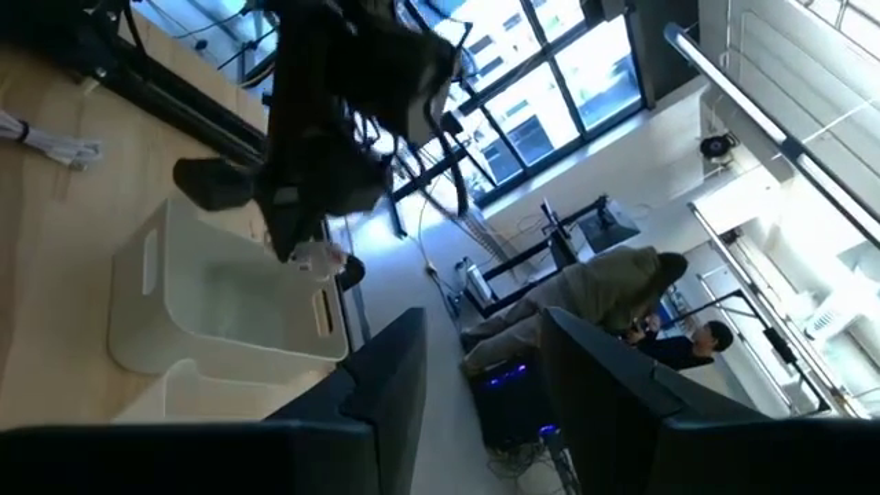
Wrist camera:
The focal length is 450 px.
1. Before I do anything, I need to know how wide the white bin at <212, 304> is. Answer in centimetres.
I'd estimate 20.6 centimetres.
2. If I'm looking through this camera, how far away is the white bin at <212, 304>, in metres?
0.437 metres from the camera.
